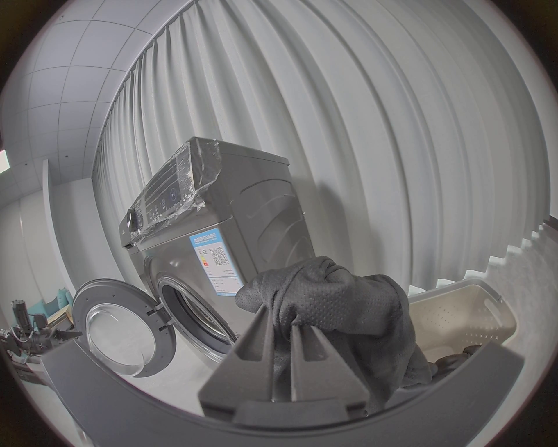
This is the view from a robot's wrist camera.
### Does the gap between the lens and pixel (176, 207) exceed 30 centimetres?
no

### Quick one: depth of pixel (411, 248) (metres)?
0.602 metres

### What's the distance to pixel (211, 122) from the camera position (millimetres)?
766 millimetres

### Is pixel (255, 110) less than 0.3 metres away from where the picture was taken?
no

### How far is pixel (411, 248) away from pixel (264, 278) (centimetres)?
84.7 centimetres

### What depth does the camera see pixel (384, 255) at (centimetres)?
68.1 centimetres

